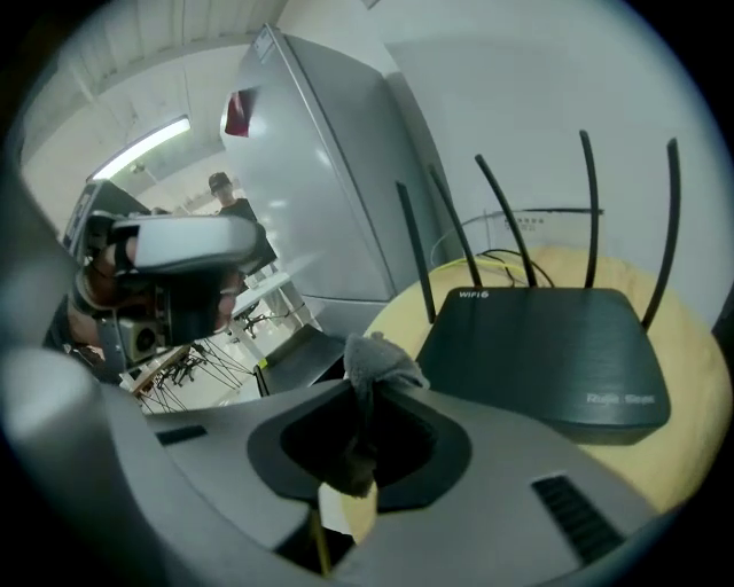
pixel (460, 171) distance to camera = 39.3 centimeters.
pixel (371, 194) vs pixel (444, 382) closest = Pixel (444, 382).
camera-to-pixel (313, 177) distance = 33.8 centimeters.
more distant of pixel (512, 196) / pixel (211, 243) = Pixel (512, 196).
pixel (381, 170) range from camera = 42.8 centimeters.
